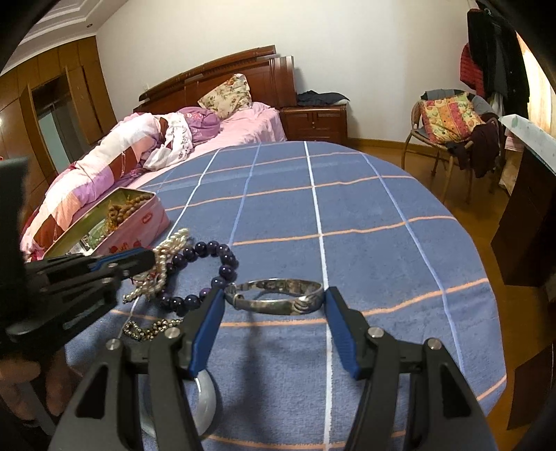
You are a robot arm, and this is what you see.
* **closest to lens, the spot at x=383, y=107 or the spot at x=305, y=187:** spot at x=305, y=187
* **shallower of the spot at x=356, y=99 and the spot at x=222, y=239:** spot at x=222, y=239
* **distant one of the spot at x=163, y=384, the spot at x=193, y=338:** spot at x=193, y=338
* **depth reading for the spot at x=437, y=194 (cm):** 110.1
